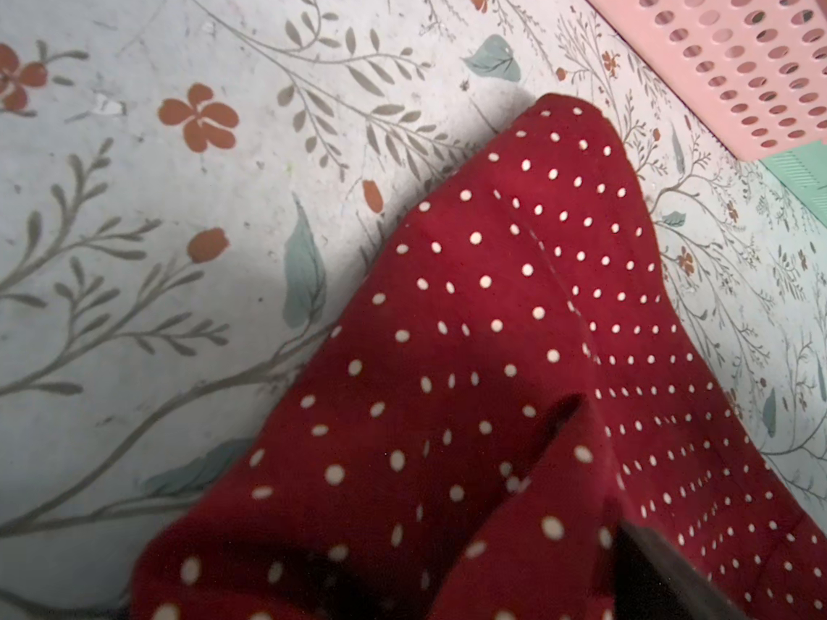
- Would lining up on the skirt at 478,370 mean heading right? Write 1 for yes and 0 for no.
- 1
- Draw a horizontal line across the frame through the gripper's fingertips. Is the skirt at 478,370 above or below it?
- The skirt at 478,370 appears above the gripper's fingertips in the frame.
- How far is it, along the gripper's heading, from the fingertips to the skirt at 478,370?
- 1.8 inches from the fingertips.
